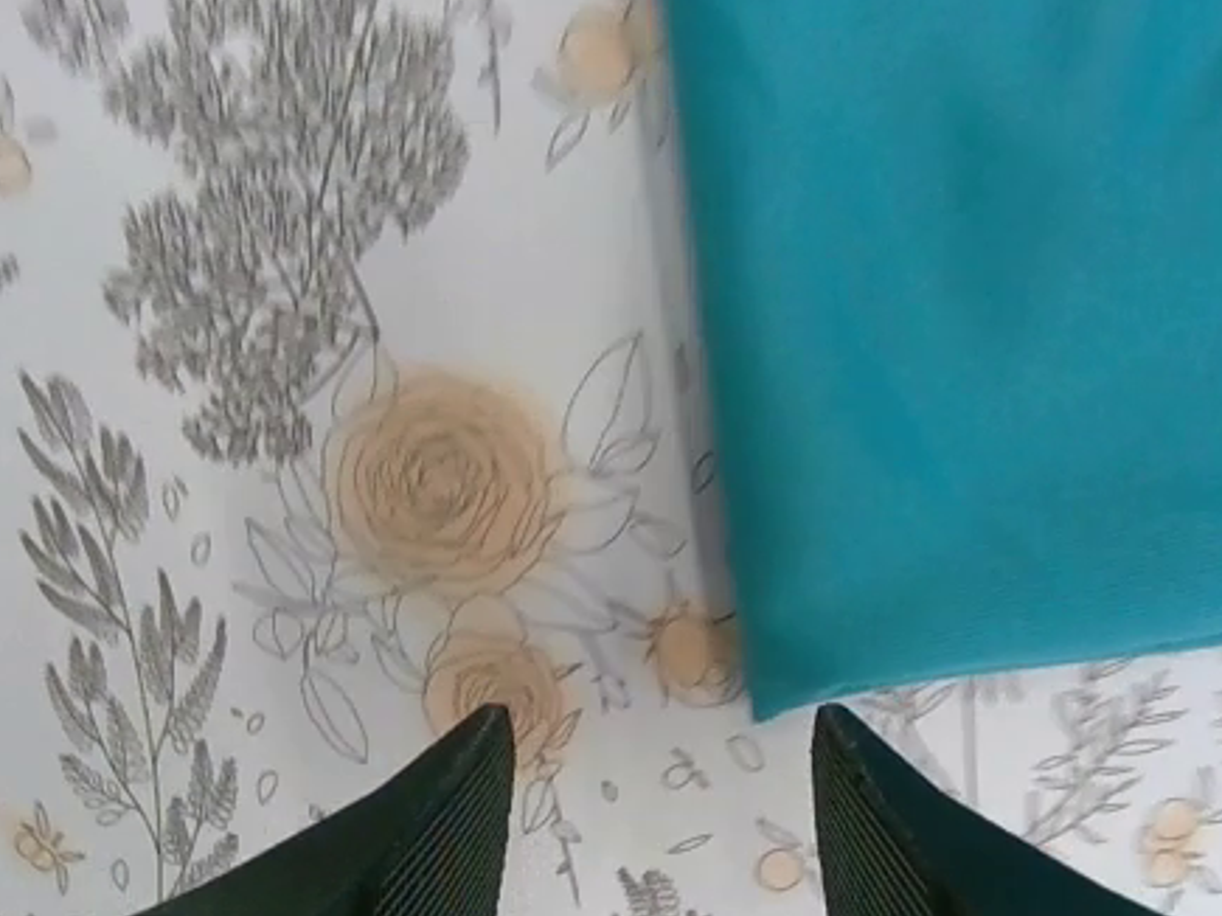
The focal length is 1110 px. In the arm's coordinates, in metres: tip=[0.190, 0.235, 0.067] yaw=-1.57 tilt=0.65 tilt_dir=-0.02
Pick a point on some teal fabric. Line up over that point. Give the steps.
Teal fabric: pixel (1133, 223)
Going straight down, the gripper lands at: (660, 619)
Error right in the image ≈ 0.078 m
Error up in the image ≈ 0.070 m
Image right, in the arm's axes = (cos(yaw), sin(yaw)) = (cos(-1.57), sin(-1.57)) = (0.001, -1.000)
Image up, in the arm's axes = (-sin(yaw), cos(yaw)) = (1.000, 0.001)
Move = error right × image right + error up × image up = 0.078 × (0.001, -1.000) + 0.070 × (1.000, 0.001) = (0.070, -0.078) m
New position = tip + move = (0.190, 0.235) + (0.070, -0.078) = (0.260, 0.157) m
Length of the move = √(0.070² + (-0.078)²) = 0.105 m
Lined up before moving (within 0.02 m)? 0.105 ≥ 0.02, so no
